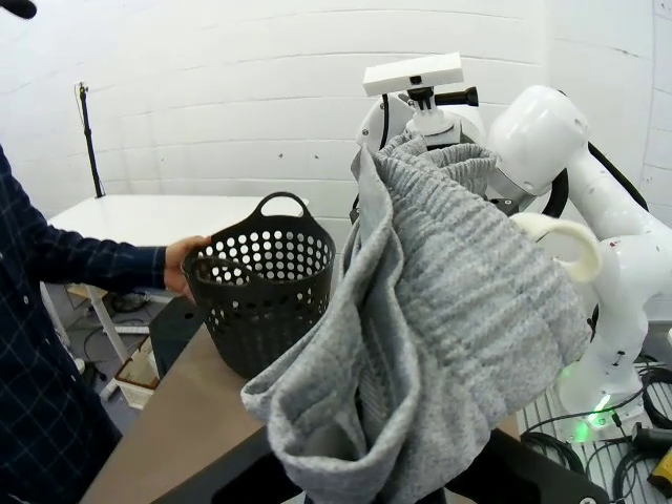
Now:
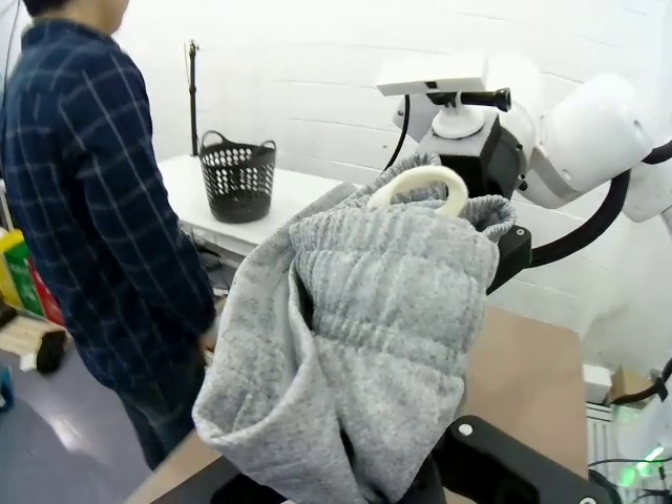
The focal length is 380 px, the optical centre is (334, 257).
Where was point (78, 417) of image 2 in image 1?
hidden
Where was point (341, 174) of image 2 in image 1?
[244, 190]
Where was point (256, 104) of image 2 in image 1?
[152, 136]
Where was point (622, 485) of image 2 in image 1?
[575, 441]
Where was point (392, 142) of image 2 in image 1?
[286, 149]
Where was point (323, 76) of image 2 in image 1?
[211, 96]
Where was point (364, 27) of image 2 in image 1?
[243, 41]
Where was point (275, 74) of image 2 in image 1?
[165, 102]
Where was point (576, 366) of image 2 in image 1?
hidden
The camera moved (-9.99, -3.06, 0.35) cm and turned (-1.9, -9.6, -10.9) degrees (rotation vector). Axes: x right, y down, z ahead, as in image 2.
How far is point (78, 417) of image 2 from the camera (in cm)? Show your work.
Same point in image 1: hidden, so can't triangulate
Estimated depth ~ 133.5 cm
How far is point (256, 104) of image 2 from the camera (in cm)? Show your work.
Same point in image 1: (152, 136)
Lens distortion: too large to triangulate
Estimated depth ~ 185.1 cm
